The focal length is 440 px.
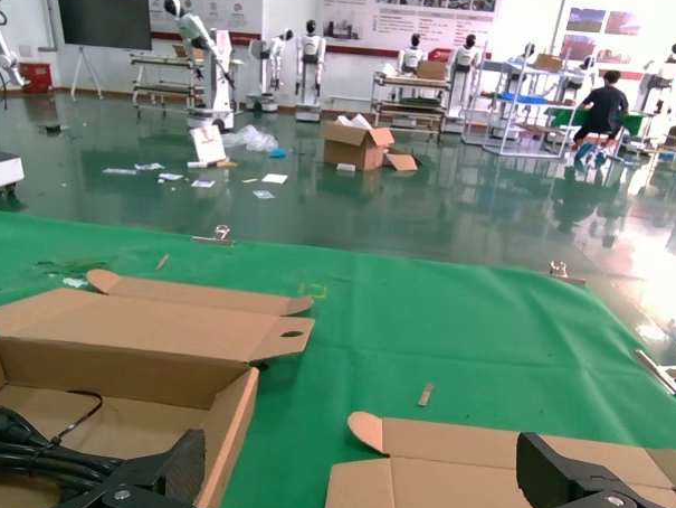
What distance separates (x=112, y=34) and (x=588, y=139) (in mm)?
6246

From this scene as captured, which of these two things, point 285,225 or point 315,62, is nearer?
point 285,225

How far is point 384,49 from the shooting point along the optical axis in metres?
5.782

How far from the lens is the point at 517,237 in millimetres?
3175

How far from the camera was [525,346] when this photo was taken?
53.8 centimetres

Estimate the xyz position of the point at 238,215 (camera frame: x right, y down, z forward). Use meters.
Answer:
(-0.693, -0.268, 3.049)

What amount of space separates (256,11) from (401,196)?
12.813 feet

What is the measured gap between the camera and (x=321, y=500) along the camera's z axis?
0.329m

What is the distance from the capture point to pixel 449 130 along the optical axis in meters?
5.709

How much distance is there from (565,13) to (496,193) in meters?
2.704

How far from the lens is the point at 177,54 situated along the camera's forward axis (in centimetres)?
564.4

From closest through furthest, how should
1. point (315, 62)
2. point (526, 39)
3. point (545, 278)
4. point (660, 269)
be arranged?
point (545, 278) < point (660, 269) < point (526, 39) < point (315, 62)

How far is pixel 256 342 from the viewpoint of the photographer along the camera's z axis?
0.444 meters

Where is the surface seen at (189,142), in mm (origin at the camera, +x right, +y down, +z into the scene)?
(-1597, -1195, 4685)

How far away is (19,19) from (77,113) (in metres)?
1.575

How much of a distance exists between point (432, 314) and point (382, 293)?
0.082m

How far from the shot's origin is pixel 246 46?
6038 mm

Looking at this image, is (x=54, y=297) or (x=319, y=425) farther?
(x=54, y=297)

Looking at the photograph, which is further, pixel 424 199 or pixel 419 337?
pixel 424 199

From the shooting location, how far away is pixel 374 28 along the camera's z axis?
18.852ft

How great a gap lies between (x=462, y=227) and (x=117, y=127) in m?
4.037

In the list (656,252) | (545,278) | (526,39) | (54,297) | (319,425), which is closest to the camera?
(319,425)

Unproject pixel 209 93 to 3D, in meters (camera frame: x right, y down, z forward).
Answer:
(-1.533, -1.913, 5.195)
